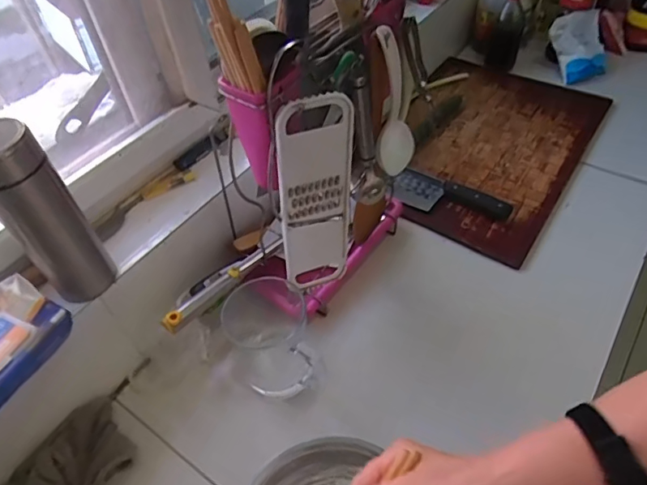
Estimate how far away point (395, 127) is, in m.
0.562
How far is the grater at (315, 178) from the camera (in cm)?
55.5
